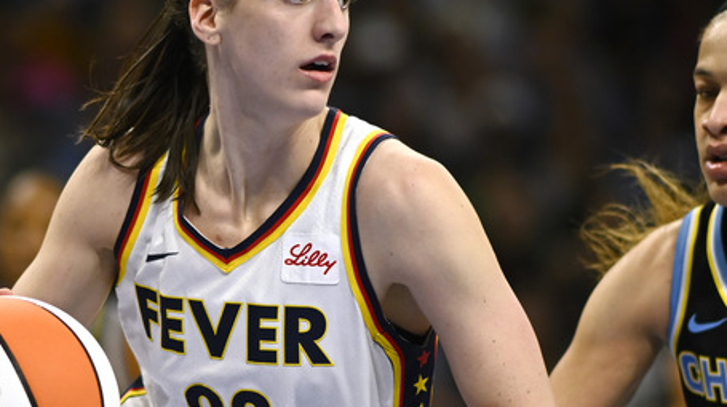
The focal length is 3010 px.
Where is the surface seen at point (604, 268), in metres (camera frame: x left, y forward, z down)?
(-0.71, 8.82, 0.19)

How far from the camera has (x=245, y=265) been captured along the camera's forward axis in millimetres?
6916

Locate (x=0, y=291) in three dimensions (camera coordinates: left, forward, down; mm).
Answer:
(824, 6861, 200)

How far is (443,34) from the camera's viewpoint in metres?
20.5

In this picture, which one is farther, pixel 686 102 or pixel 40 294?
pixel 686 102

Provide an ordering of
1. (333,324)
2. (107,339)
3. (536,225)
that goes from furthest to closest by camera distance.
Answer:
(536,225)
(107,339)
(333,324)

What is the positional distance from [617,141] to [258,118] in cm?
1356

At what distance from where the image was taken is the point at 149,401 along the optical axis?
24.3 ft

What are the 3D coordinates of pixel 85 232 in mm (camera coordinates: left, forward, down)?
(675, 7327, 70)

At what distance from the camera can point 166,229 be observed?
7.16m

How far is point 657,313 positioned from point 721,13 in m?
0.83

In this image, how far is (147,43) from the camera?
7.55 metres

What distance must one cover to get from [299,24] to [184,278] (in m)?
0.70

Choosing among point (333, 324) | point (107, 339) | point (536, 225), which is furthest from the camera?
point (536, 225)

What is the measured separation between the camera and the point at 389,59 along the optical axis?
2015 cm

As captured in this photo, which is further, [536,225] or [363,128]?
[536,225]

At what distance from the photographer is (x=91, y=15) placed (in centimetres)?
2063

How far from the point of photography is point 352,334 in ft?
22.4

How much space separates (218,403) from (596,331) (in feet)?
5.30

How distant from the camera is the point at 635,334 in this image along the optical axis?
815cm

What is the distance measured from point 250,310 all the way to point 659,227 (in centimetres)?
207

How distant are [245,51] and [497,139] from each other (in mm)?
12590

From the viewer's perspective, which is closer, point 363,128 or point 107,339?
point 363,128
